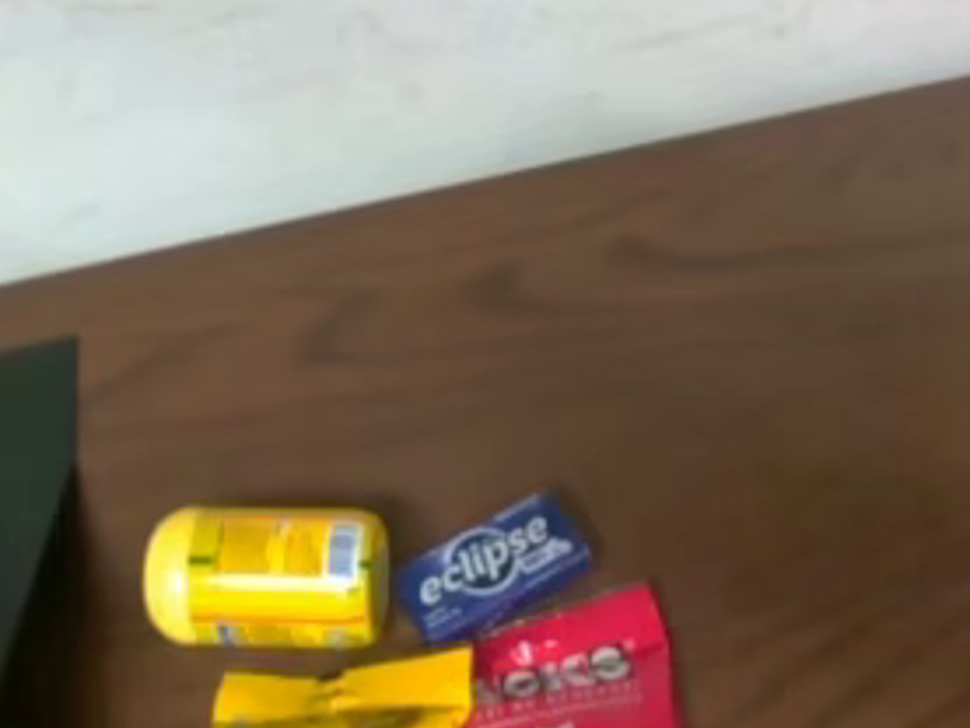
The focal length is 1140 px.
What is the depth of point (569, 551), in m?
0.472
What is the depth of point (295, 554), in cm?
44.5
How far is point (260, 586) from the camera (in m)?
0.444
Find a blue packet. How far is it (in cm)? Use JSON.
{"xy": [513, 558], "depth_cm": 47.3}
